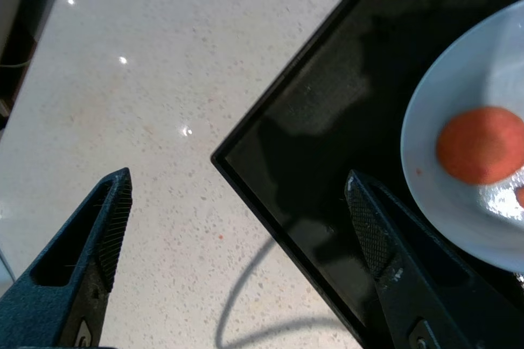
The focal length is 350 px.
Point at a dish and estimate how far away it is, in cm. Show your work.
Pixel: (430, 204)
Endpoints: (477, 25), (477, 257)
Apparent span = 257 - 25 = 232 px
True span ~ 10.9 cm
Depth = focal length * true span / apparent span = 350 * 10.9 / 232 = 16.4 cm
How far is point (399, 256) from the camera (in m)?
0.089
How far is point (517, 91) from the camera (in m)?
0.176
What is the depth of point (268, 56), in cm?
27.8
